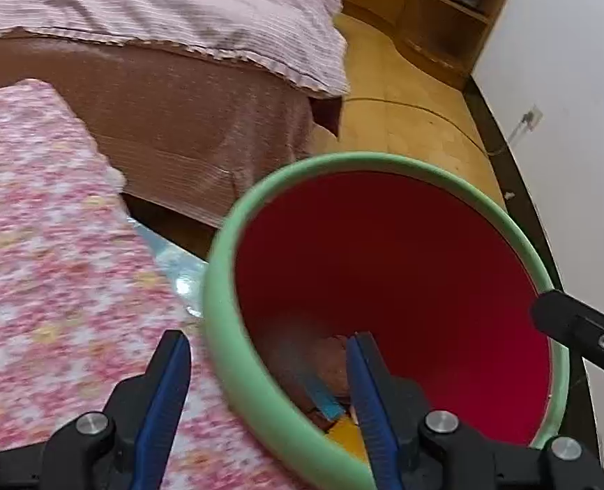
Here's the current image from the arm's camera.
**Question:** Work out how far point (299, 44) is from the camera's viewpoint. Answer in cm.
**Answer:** 67.3

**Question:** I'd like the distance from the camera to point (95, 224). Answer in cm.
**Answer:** 22.5

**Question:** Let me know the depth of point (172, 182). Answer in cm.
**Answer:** 77.4

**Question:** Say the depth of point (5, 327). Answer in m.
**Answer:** 0.169

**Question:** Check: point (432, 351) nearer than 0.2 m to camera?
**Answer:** No

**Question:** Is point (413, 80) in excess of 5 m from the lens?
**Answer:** No

